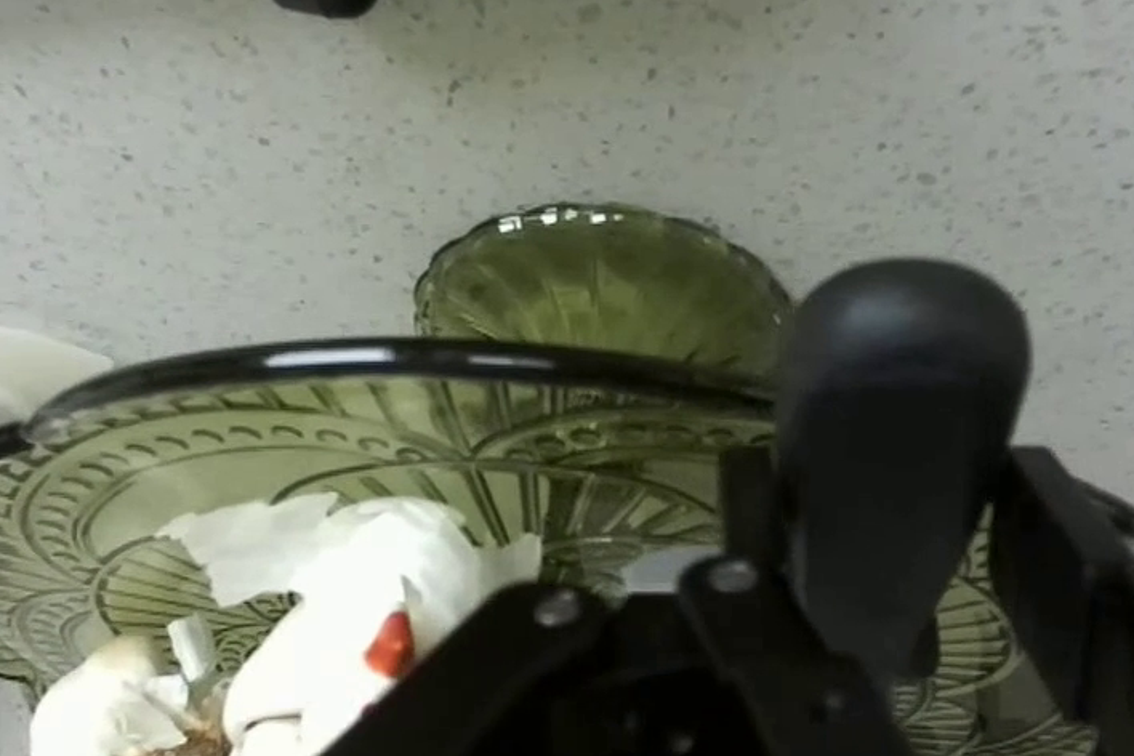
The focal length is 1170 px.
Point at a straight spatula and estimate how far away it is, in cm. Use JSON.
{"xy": [905, 359], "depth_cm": 13.3}
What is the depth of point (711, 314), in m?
0.335
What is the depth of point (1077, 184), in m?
0.296
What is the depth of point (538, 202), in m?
0.312
